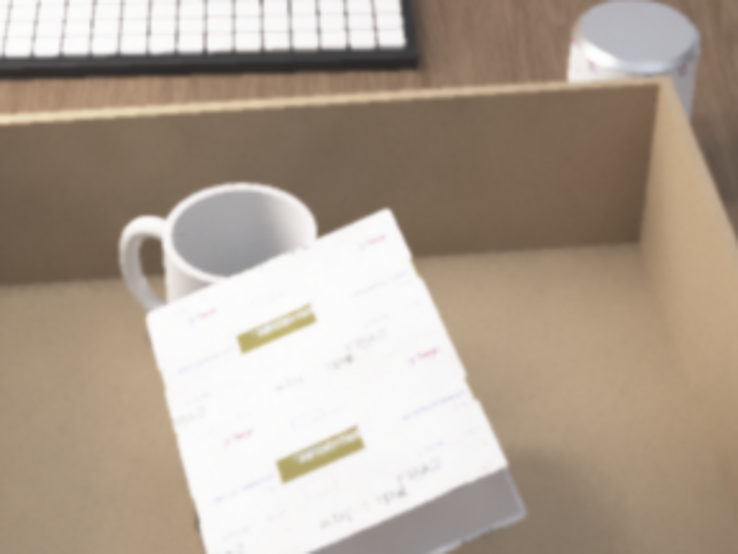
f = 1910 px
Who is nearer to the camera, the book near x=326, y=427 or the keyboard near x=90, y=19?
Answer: the book
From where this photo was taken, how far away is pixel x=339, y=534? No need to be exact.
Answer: 80 cm
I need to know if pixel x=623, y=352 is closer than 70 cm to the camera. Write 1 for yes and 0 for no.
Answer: 0
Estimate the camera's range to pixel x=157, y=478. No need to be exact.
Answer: 99 cm
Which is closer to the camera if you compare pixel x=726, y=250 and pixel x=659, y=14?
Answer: pixel x=726, y=250
